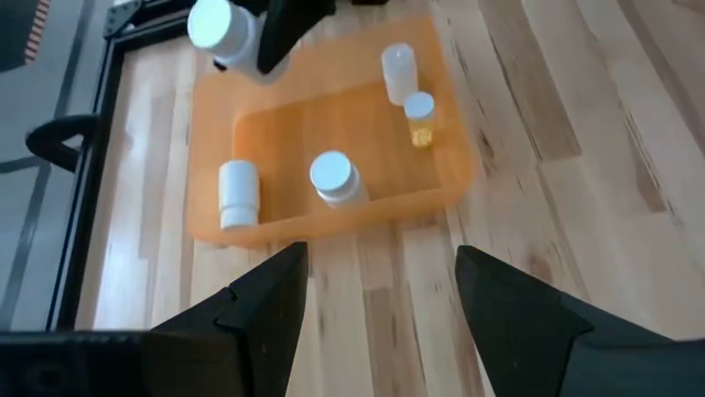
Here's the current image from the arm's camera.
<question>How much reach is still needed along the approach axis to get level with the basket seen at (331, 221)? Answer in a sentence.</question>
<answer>Ignoring sideways offset, the basket seen at (331, 221) is ahead of the fingertips along the gripper's pointing direction by 202 millimeters.</answer>
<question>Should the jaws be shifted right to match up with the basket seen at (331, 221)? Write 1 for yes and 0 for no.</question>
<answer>0</answer>
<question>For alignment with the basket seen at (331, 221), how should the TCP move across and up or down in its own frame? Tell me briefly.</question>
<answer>You'd move 33 millimeters to the left and 72 millimeters down.</answer>
